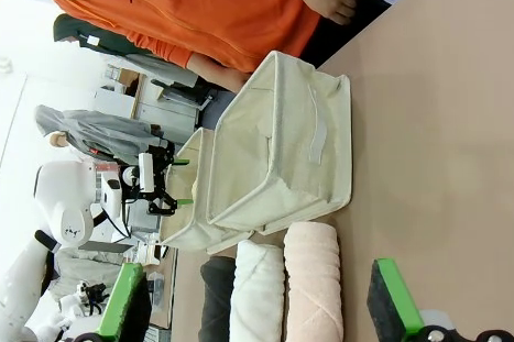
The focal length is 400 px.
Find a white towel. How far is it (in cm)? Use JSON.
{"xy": [257, 306], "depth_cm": 61.6}
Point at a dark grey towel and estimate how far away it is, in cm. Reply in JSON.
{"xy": [216, 308], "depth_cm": 75.5}
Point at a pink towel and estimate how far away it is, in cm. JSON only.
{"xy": [312, 301], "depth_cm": 49.1}
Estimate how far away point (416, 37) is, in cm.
49.5
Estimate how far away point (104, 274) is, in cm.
328.6
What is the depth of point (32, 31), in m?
3.972
